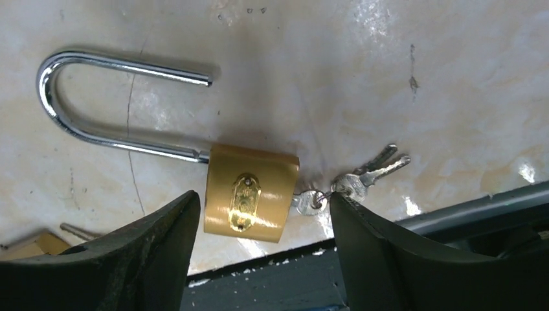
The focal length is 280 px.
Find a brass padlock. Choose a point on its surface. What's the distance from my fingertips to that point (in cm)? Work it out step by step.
Where the fingertips would meet: pixel (267, 196), depth: about 14.9 cm
Brass padlock: pixel (252, 175), depth: about 14.1 cm
Forward = object depth - fingertip depth = 14.1 - 14.9 = -0.8 cm
Right of the fingertips: about -0.7 cm
Down from the fingertips: about -1.2 cm
Straight-line distance = sqrt(forward^2 + right^2 + down^2) = sqrt((-0.8)^2 + (-0.7)^2 + (-1.2)^2) = 1.6 cm
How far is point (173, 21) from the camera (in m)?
0.116
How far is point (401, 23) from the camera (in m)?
0.116
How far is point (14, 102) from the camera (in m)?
0.136
